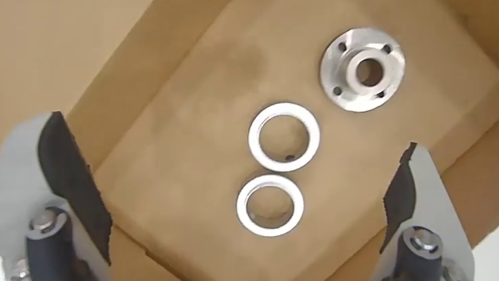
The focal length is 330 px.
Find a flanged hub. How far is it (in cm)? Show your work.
Position in the image: (350, 85)
Endpoints: (331, 99), (392, 38)
Span in the image = √((392 - 331)² + (99 - 38)²) = 86 px
Physical span ≈ 5.7 cm
Depth = focal length × physical span / span in the image = 330 × 5.7 / 86 = 21.9 cm
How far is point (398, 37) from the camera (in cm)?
22.2
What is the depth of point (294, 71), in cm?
23.2
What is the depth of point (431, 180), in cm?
10.0
